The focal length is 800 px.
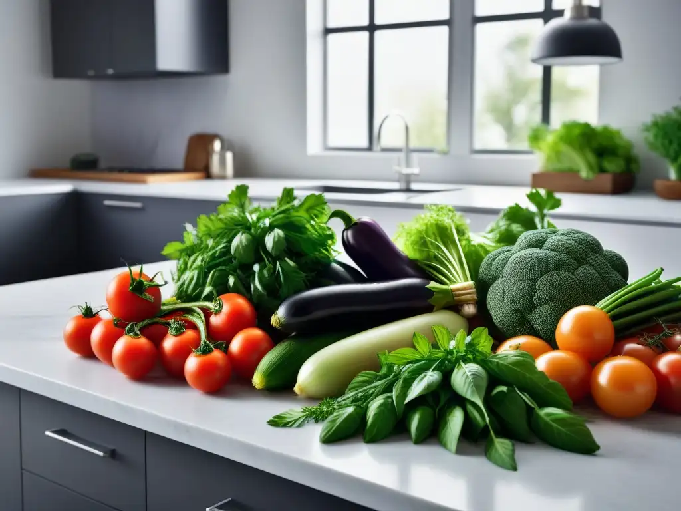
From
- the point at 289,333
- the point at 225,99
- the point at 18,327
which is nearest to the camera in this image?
the point at 289,333

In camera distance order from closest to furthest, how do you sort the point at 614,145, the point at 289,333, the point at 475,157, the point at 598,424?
1. the point at 598,424
2. the point at 289,333
3. the point at 614,145
4. the point at 475,157

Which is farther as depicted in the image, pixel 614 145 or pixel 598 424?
pixel 614 145

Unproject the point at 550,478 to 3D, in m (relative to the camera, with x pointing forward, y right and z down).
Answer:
(0.73, 0.19, 0.20)

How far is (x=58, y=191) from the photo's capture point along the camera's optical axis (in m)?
4.12

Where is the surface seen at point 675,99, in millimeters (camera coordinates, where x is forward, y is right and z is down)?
(3338, 1402, -653)

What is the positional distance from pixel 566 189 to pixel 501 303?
2.45m

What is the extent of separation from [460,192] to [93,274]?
202 cm

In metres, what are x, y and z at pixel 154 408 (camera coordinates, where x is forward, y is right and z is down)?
(0.93, -0.22, 0.18)

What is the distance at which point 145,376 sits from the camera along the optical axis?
3.47ft

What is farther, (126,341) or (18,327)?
(18,327)

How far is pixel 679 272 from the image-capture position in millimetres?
2504

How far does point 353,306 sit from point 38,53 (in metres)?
4.44

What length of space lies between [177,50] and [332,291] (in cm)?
356

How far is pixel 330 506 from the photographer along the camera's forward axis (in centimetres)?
80

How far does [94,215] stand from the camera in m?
4.14

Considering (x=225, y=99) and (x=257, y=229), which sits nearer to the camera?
(x=257, y=229)

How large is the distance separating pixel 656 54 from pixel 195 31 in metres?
2.41

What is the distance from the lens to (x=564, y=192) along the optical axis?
3.39 metres

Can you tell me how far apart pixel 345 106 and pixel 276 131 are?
415 millimetres

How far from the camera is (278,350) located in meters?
1.00

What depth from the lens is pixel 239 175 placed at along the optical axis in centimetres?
473

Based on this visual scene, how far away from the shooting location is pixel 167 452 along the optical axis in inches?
37.1
